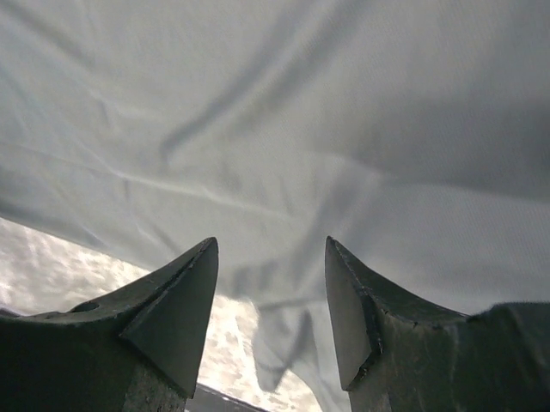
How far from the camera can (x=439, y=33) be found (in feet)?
0.463

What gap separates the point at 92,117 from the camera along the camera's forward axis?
242mm

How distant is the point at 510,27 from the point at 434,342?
14.2cm

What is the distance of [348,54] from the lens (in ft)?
0.520

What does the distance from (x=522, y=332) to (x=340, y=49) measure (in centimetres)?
15.3

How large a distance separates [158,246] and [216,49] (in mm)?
176

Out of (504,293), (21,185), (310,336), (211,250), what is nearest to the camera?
(211,250)

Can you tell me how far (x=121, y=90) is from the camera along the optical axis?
22.0 centimetres

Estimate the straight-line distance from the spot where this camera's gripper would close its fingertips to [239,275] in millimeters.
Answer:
128

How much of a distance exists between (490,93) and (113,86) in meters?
0.217

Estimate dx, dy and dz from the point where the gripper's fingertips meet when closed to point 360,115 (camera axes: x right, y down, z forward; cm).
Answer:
(4.5, -6.3, 2.1)

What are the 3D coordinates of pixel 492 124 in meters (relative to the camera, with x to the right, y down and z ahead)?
(0.095, -0.036, 0.150)

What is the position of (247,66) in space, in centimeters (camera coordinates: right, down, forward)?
(-1.9, -7.4, 18.0)

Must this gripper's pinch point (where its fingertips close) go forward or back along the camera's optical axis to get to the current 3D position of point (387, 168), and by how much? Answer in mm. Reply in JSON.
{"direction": "forward", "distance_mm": 30}

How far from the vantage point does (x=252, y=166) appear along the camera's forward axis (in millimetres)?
211

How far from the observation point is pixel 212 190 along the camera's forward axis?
0.233 metres

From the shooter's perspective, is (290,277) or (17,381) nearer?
(17,381)

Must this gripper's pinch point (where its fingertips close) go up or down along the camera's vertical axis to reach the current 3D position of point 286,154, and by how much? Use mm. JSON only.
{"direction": "up", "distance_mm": 48}

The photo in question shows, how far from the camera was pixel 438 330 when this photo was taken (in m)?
0.042

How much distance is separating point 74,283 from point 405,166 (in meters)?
0.388

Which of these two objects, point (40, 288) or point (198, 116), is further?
point (40, 288)

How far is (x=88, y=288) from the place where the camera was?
1.245ft

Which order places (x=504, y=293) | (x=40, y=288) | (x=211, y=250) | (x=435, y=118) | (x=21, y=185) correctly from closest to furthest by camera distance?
1. (x=211, y=250)
2. (x=435, y=118)
3. (x=504, y=293)
4. (x=21, y=185)
5. (x=40, y=288)

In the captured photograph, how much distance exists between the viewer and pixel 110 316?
0.213ft

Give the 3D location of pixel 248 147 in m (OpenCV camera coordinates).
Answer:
(-0.020, -0.035, 0.205)

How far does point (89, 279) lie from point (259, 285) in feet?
0.719

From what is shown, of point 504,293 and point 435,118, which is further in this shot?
point 504,293
